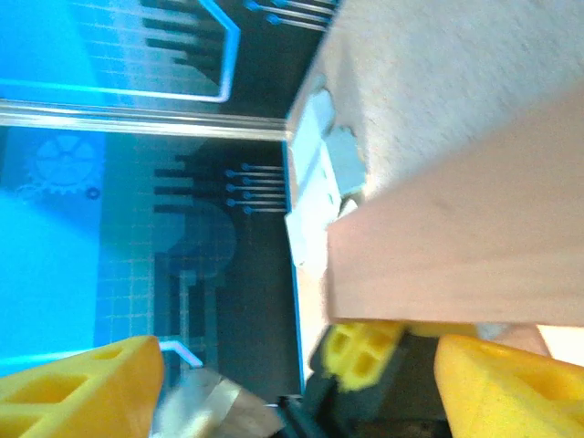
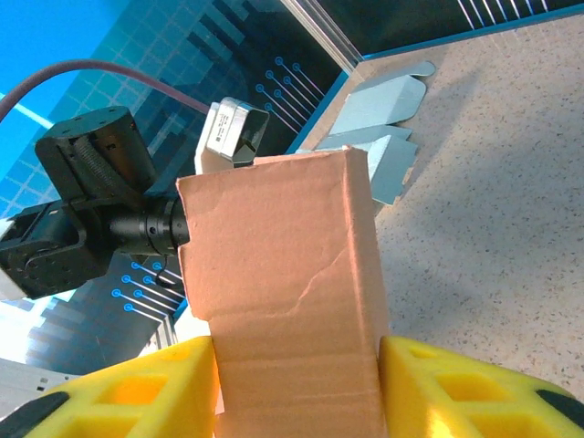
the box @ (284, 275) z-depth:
86 mm
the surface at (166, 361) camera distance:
76 mm
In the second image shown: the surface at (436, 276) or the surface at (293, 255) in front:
The surface at (293, 255)
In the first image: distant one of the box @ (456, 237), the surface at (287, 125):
The surface at (287, 125)
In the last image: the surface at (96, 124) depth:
260 mm
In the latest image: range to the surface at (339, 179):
83 mm
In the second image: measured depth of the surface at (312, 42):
794 mm
